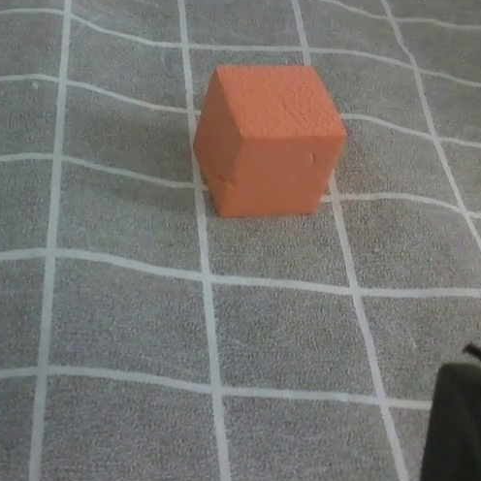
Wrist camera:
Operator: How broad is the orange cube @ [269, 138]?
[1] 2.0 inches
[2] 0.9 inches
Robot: [1]
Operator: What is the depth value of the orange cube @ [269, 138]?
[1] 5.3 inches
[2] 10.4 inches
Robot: [2]
